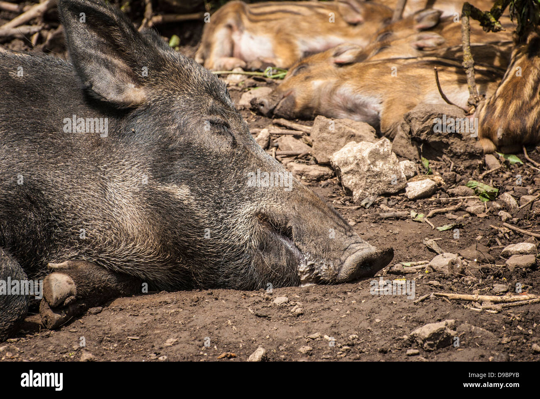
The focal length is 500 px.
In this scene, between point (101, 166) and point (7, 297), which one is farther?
point (101, 166)

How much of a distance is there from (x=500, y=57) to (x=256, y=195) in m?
3.41

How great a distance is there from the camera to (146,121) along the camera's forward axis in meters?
3.03

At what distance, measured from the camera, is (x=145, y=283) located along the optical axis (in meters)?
3.04

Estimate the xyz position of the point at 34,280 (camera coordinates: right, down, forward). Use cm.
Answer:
(-129, 44, 275)

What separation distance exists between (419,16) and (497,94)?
216 centimetres

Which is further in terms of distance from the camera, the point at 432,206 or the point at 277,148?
the point at 277,148

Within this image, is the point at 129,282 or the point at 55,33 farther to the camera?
the point at 55,33

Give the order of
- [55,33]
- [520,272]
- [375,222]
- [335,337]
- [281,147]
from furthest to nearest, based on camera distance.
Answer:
[55,33]
[281,147]
[375,222]
[520,272]
[335,337]

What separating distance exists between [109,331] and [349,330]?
1190 millimetres

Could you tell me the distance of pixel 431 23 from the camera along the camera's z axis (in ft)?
19.1

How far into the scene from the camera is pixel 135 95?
3.05m

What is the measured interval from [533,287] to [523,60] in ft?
8.16

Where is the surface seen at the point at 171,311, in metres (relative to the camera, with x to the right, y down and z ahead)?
(-0.52, 0.60, 2.68)

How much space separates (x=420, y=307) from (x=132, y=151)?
1.84m

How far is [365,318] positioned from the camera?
245cm

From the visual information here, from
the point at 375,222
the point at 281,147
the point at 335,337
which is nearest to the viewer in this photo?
the point at 335,337

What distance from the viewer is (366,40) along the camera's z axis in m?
6.90

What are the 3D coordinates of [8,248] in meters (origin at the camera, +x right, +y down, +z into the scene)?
(-1.40, 0.26, 2.69)

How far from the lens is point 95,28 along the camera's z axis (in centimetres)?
295

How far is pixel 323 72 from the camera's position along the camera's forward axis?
543 cm

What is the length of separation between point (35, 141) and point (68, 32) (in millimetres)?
654

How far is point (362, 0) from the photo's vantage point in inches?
300
